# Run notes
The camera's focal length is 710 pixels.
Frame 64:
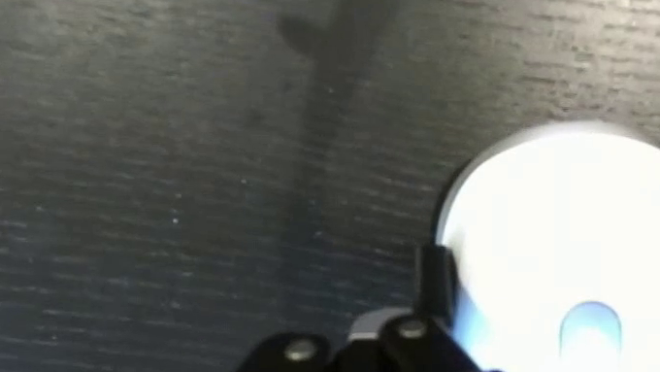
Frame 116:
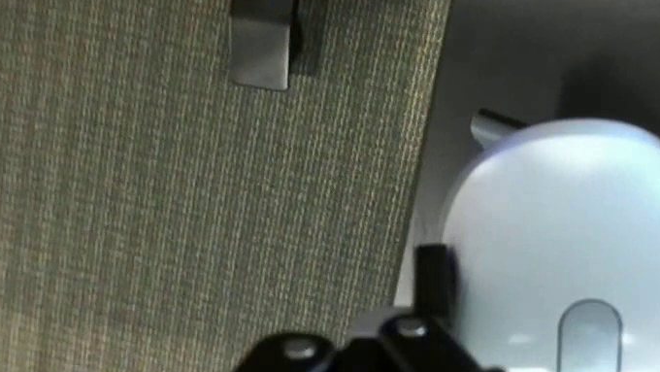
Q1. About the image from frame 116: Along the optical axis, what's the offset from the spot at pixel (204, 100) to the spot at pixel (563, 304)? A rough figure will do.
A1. -36 inches

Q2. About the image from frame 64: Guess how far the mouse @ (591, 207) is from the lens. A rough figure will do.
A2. 6 inches

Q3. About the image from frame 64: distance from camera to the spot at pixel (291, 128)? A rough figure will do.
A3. 7 inches

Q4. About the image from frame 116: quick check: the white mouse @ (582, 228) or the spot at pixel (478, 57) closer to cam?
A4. The white mouse @ (582, 228)

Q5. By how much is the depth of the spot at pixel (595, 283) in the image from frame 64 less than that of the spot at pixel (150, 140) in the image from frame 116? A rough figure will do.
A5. 37 inches

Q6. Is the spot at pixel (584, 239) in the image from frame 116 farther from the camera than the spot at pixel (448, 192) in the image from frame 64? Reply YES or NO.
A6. NO

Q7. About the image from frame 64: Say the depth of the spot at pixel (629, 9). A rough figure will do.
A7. 7 inches

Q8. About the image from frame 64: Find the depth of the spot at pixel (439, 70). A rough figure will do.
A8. 7 inches

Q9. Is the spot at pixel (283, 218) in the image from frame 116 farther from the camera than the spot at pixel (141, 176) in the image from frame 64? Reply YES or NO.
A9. YES

